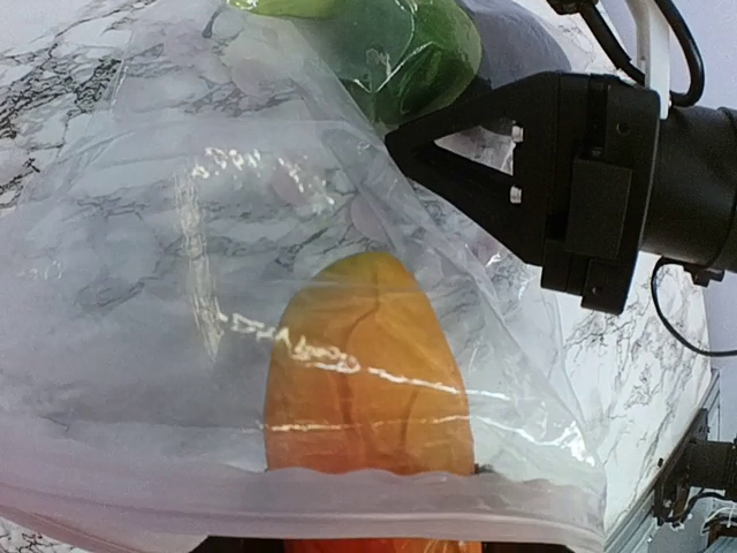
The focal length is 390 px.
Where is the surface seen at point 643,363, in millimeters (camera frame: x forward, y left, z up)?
(312, -261, -76)

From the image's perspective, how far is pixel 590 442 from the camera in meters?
0.257

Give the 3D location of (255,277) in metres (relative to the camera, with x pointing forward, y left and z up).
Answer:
(0.158, 0.050, 0.003)

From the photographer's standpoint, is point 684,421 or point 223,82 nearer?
point 223,82

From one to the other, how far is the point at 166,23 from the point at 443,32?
0.455ft

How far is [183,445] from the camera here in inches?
5.27

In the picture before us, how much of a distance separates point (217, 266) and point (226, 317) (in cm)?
2.1

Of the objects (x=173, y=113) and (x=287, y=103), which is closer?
(x=173, y=113)

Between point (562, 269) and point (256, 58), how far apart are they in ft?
0.566

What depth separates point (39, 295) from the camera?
114 mm

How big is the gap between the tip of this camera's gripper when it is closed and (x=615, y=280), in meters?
0.086

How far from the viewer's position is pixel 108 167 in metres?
0.132

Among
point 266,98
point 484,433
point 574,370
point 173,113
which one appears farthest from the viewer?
point 574,370

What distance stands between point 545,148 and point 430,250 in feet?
0.334

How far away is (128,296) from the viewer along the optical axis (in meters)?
0.132

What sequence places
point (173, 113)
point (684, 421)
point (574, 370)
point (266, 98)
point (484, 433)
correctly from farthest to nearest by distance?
1. point (684, 421)
2. point (574, 370)
3. point (484, 433)
4. point (266, 98)
5. point (173, 113)

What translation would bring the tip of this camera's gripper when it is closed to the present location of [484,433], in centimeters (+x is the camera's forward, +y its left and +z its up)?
(11.3, -6.1, -3.2)

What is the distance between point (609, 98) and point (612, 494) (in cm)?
34.1

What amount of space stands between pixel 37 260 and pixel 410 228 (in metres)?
0.176

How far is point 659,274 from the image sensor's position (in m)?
0.355

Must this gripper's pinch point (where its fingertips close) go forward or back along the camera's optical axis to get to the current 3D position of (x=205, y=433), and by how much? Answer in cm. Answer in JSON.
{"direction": "forward", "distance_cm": 4.6}

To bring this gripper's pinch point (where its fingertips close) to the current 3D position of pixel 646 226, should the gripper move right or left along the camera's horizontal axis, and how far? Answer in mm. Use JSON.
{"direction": "right", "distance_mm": 83}

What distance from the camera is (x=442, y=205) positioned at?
0.692 ft

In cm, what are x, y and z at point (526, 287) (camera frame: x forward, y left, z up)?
(23.6, -9.7, -0.2)

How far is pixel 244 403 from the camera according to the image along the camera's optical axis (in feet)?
0.488

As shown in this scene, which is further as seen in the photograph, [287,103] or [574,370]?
[574,370]

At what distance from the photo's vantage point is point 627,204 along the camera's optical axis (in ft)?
0.274
